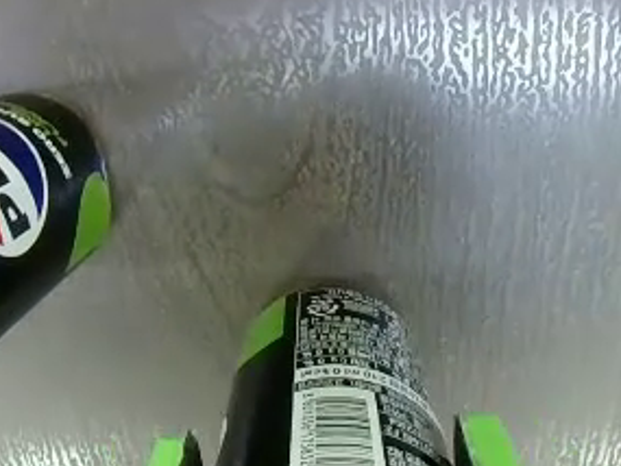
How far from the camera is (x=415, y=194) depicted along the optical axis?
0.703ft

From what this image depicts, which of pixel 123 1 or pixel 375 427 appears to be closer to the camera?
pixel 375 427

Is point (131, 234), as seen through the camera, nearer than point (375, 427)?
No

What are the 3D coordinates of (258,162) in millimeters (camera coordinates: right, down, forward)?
(-14, -19, 213)

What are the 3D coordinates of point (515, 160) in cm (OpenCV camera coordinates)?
(5.6, -2.0, 21.0)

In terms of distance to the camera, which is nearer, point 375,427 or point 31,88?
point 375,427

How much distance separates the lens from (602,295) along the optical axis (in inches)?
8.72

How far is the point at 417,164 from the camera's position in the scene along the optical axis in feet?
0.695

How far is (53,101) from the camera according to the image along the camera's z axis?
20.7 cm

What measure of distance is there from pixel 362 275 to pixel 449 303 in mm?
27

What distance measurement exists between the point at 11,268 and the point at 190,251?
0.261 ft

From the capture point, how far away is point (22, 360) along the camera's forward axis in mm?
235

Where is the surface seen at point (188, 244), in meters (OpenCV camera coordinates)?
(-0.035, 0.003, 0.221)

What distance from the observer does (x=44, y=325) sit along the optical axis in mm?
231

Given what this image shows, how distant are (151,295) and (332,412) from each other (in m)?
0.101

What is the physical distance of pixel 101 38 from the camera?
204 millimetres

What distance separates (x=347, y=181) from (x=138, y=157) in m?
0.058

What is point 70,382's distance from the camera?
0.775 feet

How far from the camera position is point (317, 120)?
0.686 ft

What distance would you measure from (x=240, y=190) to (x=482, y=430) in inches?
4.21

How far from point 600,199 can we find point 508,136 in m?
0.033
